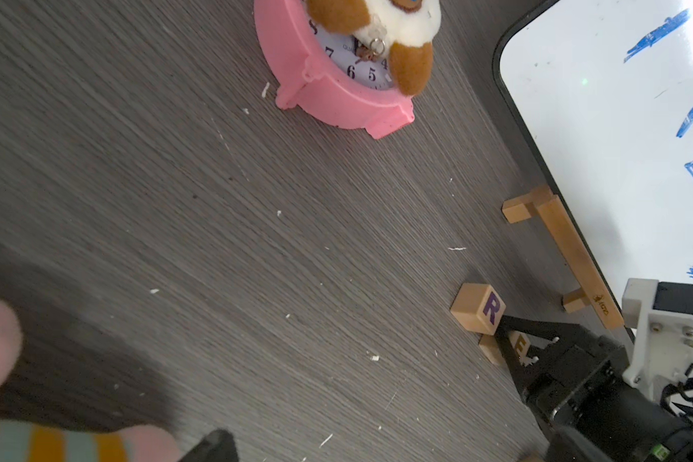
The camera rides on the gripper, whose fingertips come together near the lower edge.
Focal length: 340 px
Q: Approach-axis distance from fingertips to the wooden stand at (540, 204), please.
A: Close to 22.2 cm.
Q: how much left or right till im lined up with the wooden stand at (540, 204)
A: That's 13.7 cm to the right.
